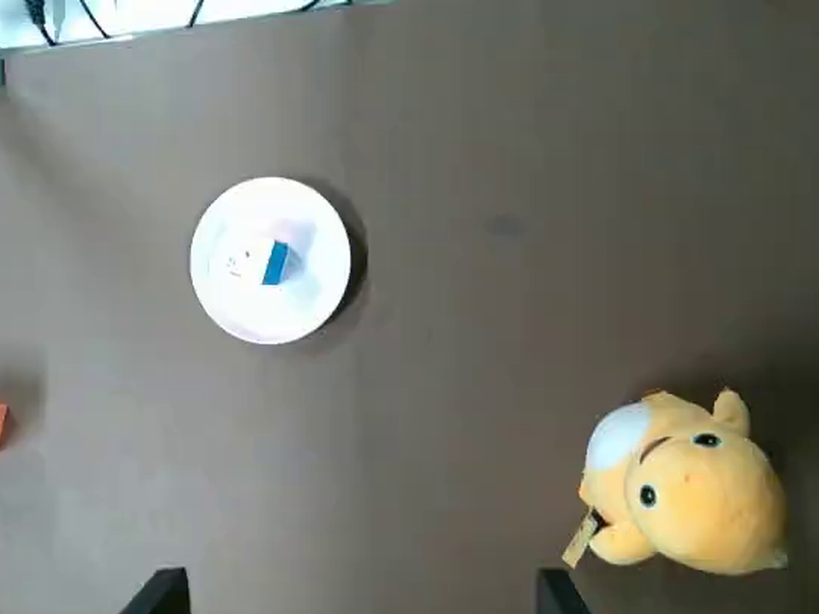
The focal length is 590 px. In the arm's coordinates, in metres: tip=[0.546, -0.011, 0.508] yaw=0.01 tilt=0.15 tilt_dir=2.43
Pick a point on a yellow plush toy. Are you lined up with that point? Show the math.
Yellow plush toy: at (677, 485)
Where the gripper would land: (446, 407)
Gap right in the image: about 0.178 m
Gap up in the image: about -0.041 m
Image right, in the arm's axes = (cos(yaw), sin(yaw)) = (cos(0.01), sin(0.01)) = (1.000, 0.010)
Image up, in the arm's axes = (-sin(yaw), cos(yaw)) = (-0.010, 1.000)
Move = gap right * image right + gap up * image up = 0.178 * (1.000, 0.010) + (-0.041) * (-0.010, 1.000) = (0.178, -0.039) m
New position = tip + move = (0.546, -0.011) + (0.178, -0.039) = (0.724, -0.050) m
Length of the move = sqrt(0.178^2 + (-0.039)^2) = 0.182 m
Lined up (within 0.02 m)? 0.182 >= 0.02, so no
